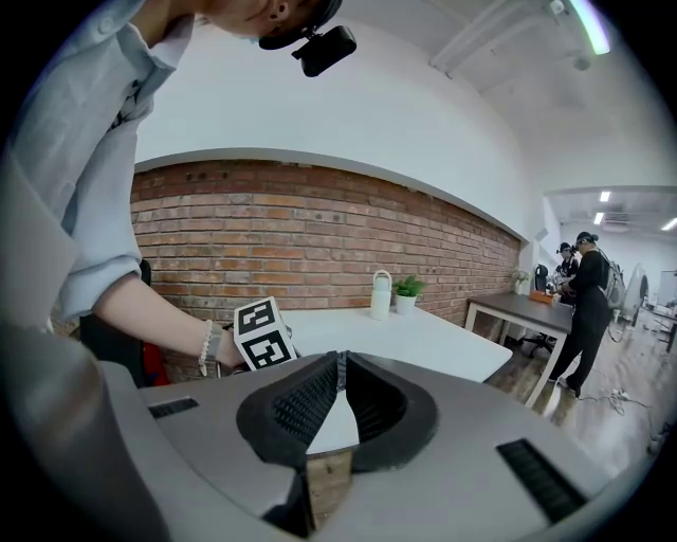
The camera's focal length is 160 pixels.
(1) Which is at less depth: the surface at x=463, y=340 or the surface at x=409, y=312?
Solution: the surface at x=463, y=340
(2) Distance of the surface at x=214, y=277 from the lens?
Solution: approx. 0.643 m
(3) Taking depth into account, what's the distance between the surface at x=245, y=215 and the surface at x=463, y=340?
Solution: approx. 1.062 m
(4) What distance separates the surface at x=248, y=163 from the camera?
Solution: approx. 0.619 m
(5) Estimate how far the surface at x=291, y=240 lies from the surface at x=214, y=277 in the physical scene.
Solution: approx. 0.417 m
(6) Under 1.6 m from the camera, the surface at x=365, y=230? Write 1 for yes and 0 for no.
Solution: 1
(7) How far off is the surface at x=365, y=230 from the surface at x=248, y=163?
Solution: approx. 0.677 m
